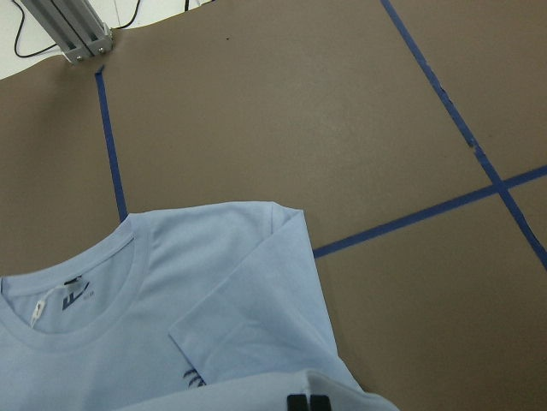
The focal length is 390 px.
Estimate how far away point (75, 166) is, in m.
0.495
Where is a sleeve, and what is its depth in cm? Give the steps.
Position in the image: (262, 321)
Edge pixels: (177, 343), (322, 297)
Size in pixels = √((322 − 177)² + (343 − 297)²) = 152 px
True size ≈ 15.1 cm
Distance = focal length × true size ÷ size in pixels = 390 × 15.1 ÷ 152 = 38.7 cm
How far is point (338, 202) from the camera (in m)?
0.428
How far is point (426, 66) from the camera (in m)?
0.478
